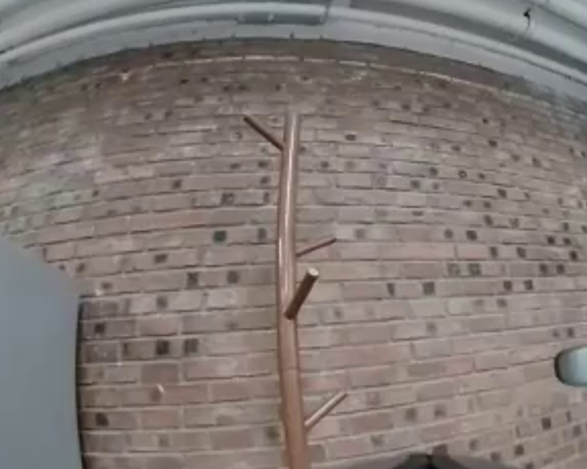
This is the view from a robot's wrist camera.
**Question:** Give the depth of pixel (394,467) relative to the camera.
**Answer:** 3.0 inches

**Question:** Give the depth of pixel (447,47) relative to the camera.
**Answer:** 50.8 inches

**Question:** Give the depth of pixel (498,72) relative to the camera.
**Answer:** 49.7 inches

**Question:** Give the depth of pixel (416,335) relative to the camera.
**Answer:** 29.5 inches

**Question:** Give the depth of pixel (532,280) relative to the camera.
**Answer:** 30.8 inches

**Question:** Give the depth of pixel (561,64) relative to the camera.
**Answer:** 43.3 inches

